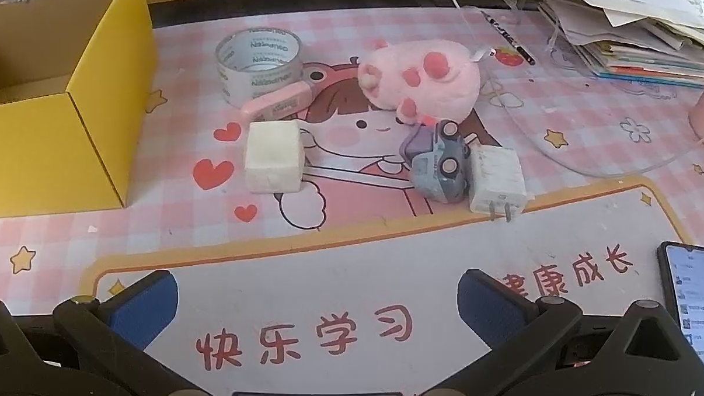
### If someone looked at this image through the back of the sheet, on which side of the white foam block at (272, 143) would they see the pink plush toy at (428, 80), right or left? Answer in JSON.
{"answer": "left"}

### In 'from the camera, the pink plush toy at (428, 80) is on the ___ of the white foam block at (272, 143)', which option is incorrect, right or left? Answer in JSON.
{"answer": "left"}

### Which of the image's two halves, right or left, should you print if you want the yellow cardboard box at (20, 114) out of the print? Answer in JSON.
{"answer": "right"}

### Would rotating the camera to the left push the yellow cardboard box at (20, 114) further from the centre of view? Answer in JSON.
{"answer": "no"}

